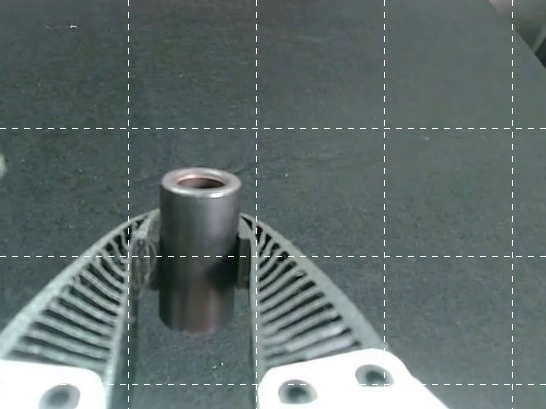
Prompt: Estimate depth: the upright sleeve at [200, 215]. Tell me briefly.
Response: About 11.5 cm.

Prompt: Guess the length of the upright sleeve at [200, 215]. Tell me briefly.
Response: I make the upright sleeve at [200, 215] about 4.1 cm.

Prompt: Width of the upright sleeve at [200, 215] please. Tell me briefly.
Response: It's about 1.9 cm across.

